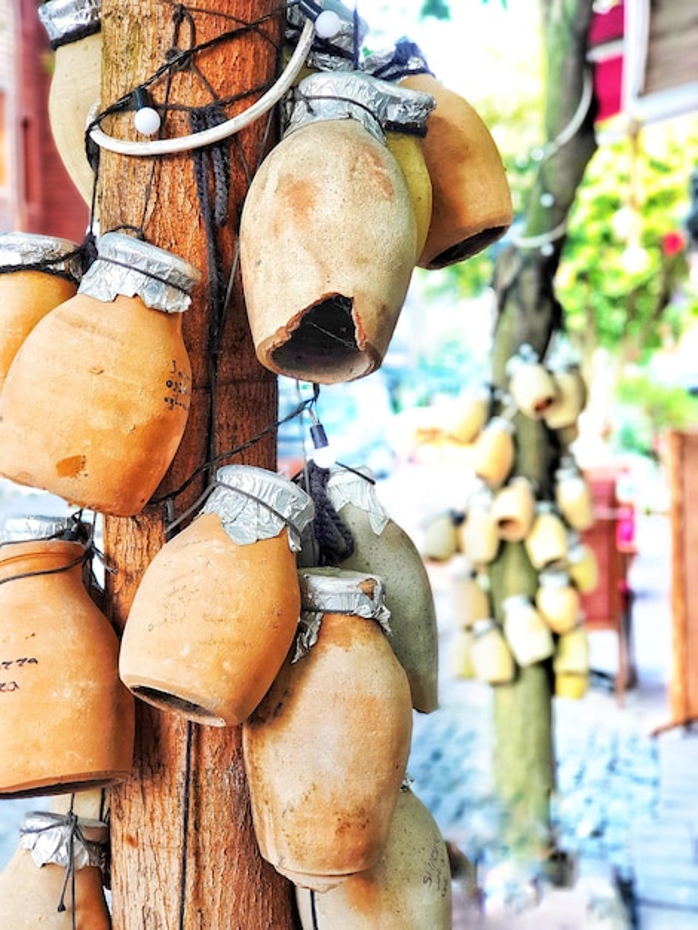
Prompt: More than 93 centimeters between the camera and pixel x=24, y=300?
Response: yes

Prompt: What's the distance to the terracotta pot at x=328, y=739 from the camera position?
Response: 114 centimeters

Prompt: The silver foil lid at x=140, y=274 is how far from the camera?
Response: 114 centimeters

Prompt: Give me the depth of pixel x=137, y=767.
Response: 124 centimeters

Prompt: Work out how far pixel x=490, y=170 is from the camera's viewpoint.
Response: 132 centimeters

